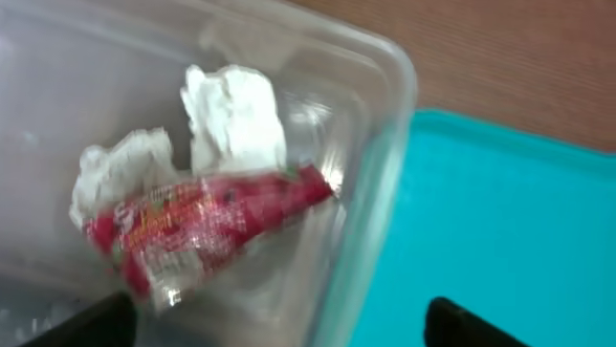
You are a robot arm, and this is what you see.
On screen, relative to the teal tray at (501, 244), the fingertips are lower.
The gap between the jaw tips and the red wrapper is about 0.129 metres.
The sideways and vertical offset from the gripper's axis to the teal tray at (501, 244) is 0.169 metres to the right and 0.080 metres down.
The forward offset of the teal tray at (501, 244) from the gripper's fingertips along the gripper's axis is 0.144 metres.
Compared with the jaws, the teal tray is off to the right.
